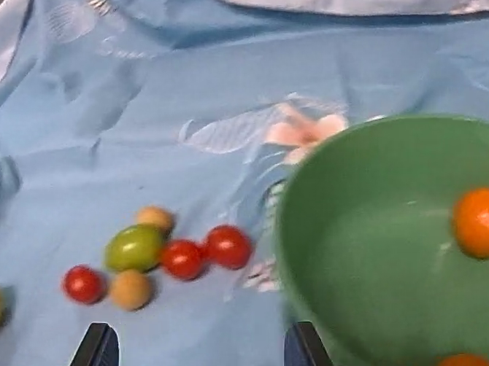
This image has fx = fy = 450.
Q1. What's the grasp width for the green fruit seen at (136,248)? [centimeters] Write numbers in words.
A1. Four centimetres.

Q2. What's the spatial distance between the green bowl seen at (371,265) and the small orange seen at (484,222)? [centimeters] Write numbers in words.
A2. Eight centimetres.

